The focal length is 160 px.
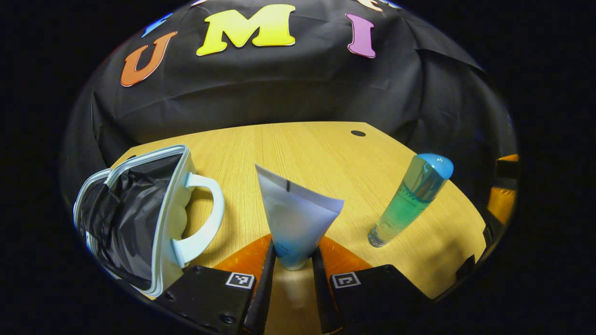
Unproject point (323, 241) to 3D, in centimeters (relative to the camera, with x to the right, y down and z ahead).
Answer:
(2.3, 7.4, 11.9)

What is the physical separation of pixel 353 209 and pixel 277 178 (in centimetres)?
17.3

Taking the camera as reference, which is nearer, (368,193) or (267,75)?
(368,193)

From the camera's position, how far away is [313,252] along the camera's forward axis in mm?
104

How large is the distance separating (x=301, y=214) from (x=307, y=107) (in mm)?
514

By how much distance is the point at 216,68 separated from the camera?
337 mm

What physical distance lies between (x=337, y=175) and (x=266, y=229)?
16.1 centimetres

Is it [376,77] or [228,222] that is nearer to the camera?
[228,222]

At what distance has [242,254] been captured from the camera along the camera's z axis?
9.2 cm

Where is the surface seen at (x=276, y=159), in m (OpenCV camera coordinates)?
(-0.043, -0.019, 0.307)

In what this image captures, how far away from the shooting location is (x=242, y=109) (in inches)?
17.97

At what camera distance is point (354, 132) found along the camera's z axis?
0.46 metres

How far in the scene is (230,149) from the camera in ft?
1.13

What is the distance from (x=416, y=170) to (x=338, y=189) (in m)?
0.15

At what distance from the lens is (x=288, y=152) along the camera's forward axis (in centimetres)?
33.3

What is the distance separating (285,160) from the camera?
302mm

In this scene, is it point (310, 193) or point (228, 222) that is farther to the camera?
point (228, 222)

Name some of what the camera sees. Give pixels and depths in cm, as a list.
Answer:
- white tube (297, 212): 7.1 cm
- tabletop (316, 150): 34.4 cm
